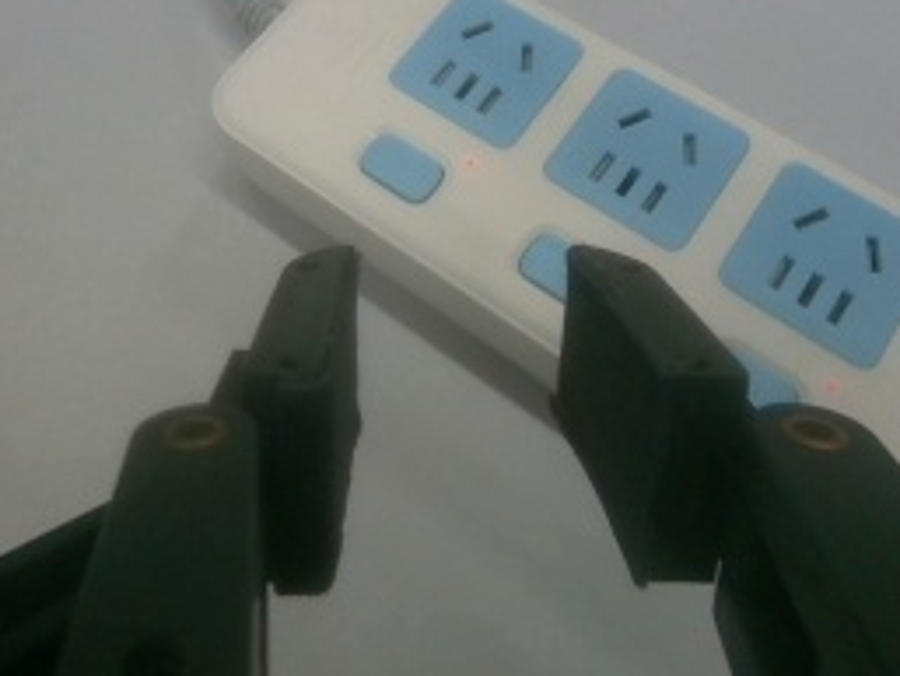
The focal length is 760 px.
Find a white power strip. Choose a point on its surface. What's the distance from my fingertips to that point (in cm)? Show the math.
Where the fingertips would meet: at (454, 300), depth ≈ 11.2 cm
White power strip: at (464, 134), depth ≈ 17.1 cm
Ahead = object depth - fingertip depth = 17.1 - 11.2 = 5.9 cm
Right of the fingertips ≈ 0.7 cm
Down from the fingertips ≈ -3.4 cm
Distance = √(ahead² + right² + down²) = √(5.9² + 0.7² + (-3.4)²) = 6.8 cm
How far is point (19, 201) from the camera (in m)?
0.205
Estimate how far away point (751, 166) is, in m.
0.164
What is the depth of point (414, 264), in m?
0.165
